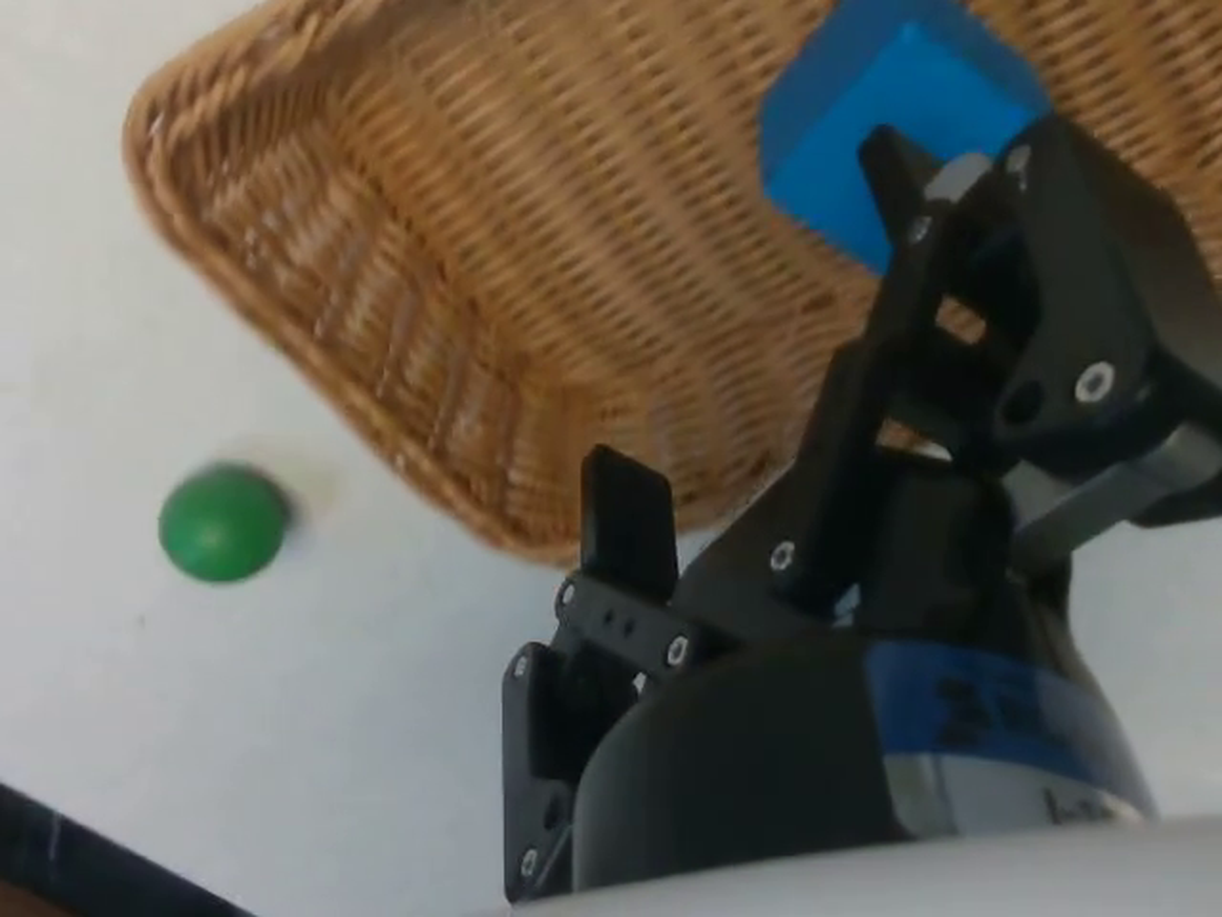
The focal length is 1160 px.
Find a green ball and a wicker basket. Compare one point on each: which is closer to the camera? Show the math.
Green ball: at (224, 526), depth ≈ 42.0 cm
Wicker basket: at (478, 289), depth ≈ 36.3 cm
Compare the depths: 36.3 < 42.0
Closer: wicker basket
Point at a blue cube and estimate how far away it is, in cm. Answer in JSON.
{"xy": [892, 117], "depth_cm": 25.5}
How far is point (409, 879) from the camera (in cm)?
64.4
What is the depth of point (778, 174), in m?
0.27
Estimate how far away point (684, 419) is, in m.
0.37
